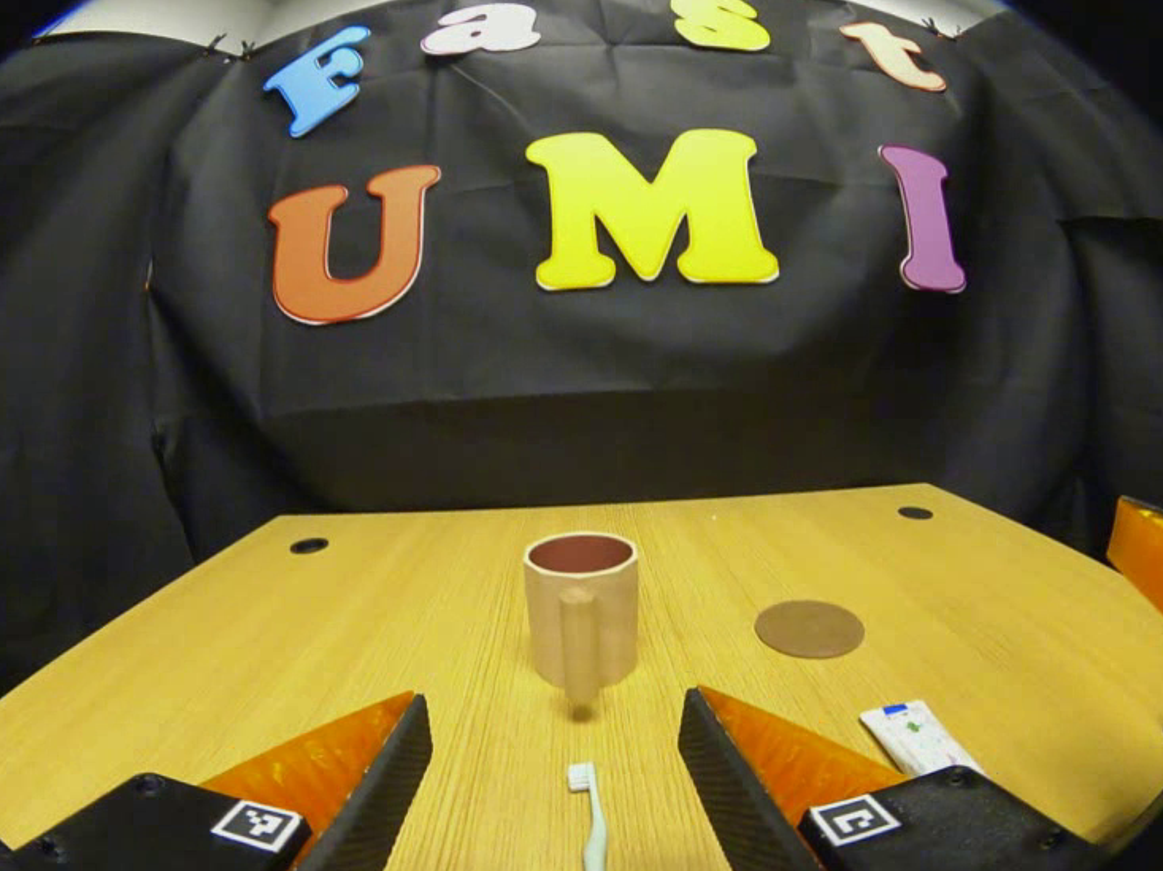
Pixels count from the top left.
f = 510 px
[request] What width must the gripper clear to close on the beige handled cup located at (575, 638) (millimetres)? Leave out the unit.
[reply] 63
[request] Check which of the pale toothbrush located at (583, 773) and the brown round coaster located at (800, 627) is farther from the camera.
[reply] brown round coaster
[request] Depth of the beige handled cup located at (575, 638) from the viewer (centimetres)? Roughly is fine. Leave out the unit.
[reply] 25
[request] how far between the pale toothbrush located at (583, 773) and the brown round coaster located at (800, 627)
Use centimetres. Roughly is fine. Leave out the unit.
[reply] 21
